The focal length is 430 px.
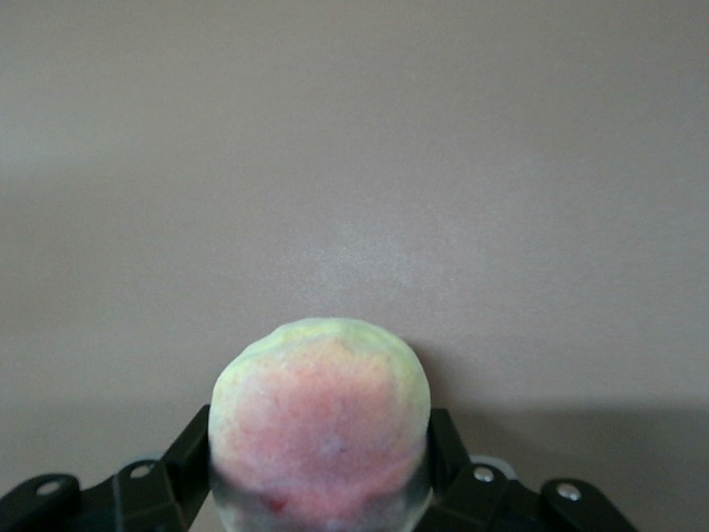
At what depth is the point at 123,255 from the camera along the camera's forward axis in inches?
9.20

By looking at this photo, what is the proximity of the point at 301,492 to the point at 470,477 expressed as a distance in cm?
4.3

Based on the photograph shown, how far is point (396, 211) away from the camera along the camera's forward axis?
195 millimetres

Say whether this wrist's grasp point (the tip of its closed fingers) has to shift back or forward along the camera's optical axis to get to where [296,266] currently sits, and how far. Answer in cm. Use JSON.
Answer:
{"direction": "forward", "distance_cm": 4.0}

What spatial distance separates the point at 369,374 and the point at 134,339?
0.526ft

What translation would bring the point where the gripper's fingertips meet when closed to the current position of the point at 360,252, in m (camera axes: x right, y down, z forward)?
(0.012, -0.067, 0.032)

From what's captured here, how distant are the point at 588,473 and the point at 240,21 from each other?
0.904 ft

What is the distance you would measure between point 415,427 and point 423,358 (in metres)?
0.06

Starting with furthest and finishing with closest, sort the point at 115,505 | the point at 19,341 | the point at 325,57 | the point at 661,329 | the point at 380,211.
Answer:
the point at 19,341
the point at 325,57
the point at 380,211
the point at 661,329
the point at 115,505

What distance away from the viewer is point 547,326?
169 mm

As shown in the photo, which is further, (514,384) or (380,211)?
(380,211)

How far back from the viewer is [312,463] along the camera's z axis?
0.11m

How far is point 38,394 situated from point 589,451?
0.27 meters

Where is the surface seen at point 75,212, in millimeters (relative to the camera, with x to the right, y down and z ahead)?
(-165, -33, 250)

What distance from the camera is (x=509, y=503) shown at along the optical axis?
4.09 inches

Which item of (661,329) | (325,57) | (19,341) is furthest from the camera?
(19,341)

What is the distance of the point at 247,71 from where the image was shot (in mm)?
232

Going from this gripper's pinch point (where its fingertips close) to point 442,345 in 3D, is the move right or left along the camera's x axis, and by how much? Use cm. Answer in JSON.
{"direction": "right", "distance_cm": 4.6}

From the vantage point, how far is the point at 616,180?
170 millimetres

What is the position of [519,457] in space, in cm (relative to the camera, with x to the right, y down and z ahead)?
(6.2, 7.3, 16.3)

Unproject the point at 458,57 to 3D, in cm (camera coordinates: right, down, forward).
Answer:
(4.7, -9.9, 19.9)

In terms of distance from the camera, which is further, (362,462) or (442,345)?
(442,345)

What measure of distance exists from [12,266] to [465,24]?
28.8cm

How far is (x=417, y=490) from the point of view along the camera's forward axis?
0.388 feet

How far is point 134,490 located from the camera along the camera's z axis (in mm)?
104

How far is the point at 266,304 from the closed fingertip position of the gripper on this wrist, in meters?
0.07
